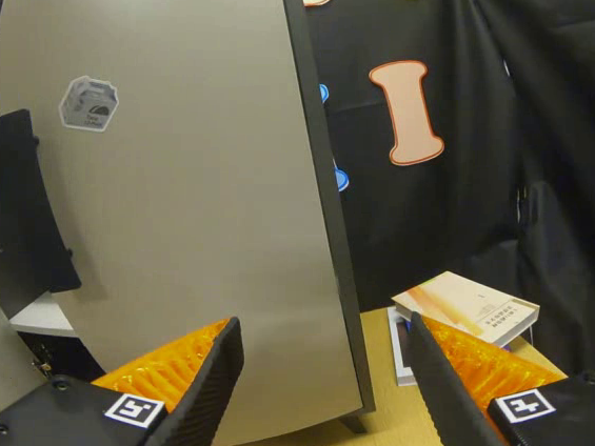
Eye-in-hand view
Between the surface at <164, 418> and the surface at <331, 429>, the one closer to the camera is the surface at <164, 418>.
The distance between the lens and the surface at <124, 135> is 206 millimeters.
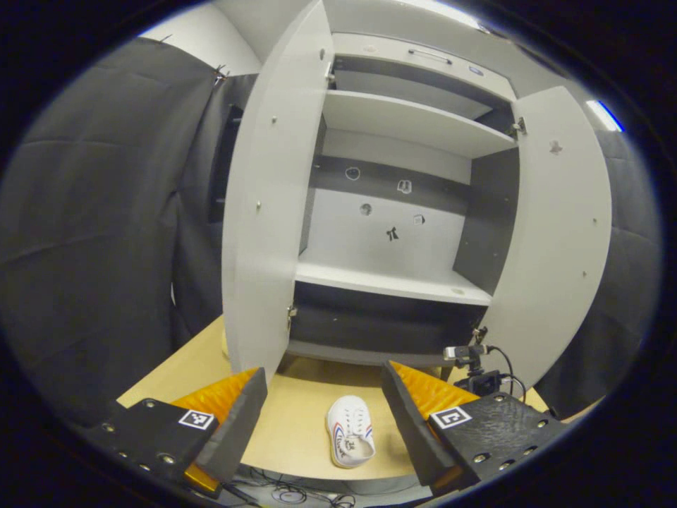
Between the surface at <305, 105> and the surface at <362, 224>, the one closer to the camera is the surface at <305, 105>.
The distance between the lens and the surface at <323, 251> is 662 millimeters.
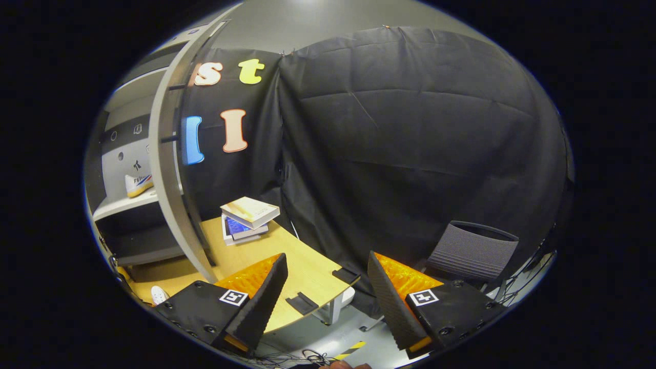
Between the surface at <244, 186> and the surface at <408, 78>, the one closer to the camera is the surface at <408, 78>.
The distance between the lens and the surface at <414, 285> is 77 millimeters.
